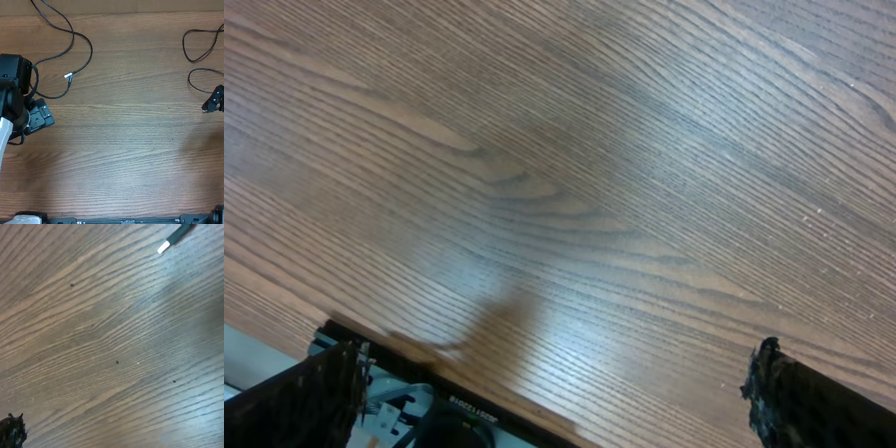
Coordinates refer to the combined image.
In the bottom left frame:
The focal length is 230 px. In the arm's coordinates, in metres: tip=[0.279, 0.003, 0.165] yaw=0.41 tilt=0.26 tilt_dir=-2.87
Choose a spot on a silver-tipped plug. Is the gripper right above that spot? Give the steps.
Silver-tipped plug: pixel (176, 235)
Spot straight below the gripper: (176, 321)
Offset right in the image ≈ -0.006 m
Offset up in the image ≈ 0.086 m
Image right, in the arm's axes = (cos(yaw), sin(yaw)) = (cos(0.41), sin(0.41)) = (0.917, 0.399)
Image up, in the arm's axes = (-sin(yaw), cos(yaw)) = (-0.399, 0.917)
Move = offset right * image right + offset up * image up = -0.006 * (0.917, 0.399) + 0.086 * (-0.399, 0.917) = (-0.040, 0.076) m
New position = tip + move = (0.279, 0.003) + (-0.040, 0.076) = (0.239, 0.079) m
Distance to move = sqrt((-0.040)^2 + 0.076^2) = 0.086 m
Lined up (within 0.02 m)? 0.086 >= 0.02, so no
